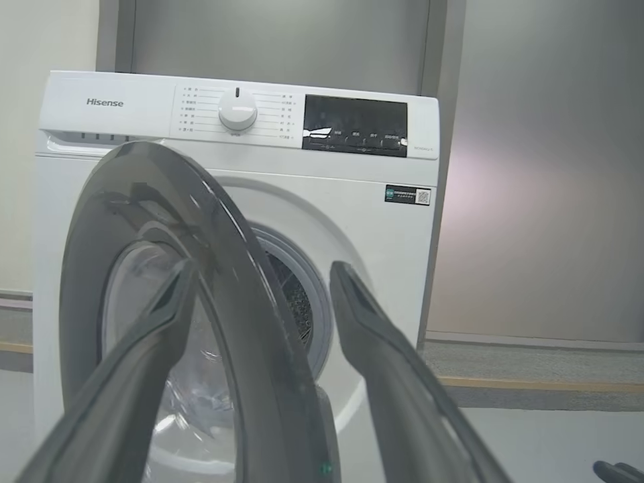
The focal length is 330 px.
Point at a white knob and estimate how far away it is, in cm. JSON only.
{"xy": [238, 109], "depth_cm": 46.7}
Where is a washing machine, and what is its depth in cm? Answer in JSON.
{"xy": [265, 180], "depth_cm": 48.2}
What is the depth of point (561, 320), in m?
1.353
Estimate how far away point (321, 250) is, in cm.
50.5
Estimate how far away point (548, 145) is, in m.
1.216
